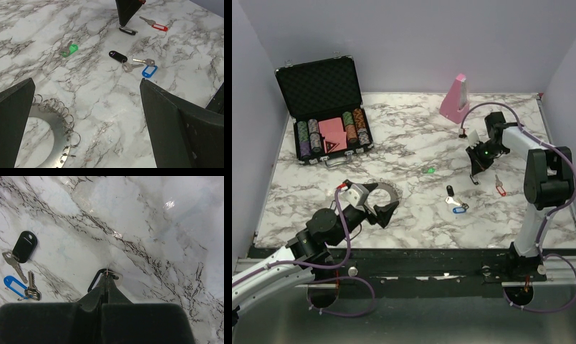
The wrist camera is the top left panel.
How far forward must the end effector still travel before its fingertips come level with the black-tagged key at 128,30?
around 0.320 m

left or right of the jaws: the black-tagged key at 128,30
right

